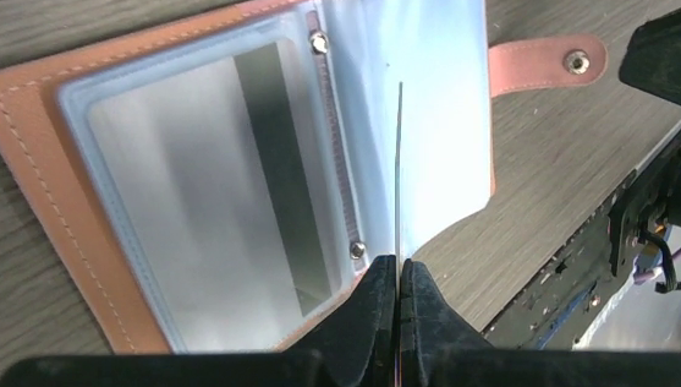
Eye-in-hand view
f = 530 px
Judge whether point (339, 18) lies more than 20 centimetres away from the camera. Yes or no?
No
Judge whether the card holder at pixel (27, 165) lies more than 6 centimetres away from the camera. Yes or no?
Yes
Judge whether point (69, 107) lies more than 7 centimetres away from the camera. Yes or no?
Yes
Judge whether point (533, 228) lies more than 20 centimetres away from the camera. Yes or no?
Yes
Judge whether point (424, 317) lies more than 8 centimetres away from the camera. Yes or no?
Yes
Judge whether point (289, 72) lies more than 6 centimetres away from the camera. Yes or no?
Yes
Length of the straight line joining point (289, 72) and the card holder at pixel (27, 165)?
Around 6.4 centimetres
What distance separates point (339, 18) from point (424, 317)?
Around 9.5 centimetres
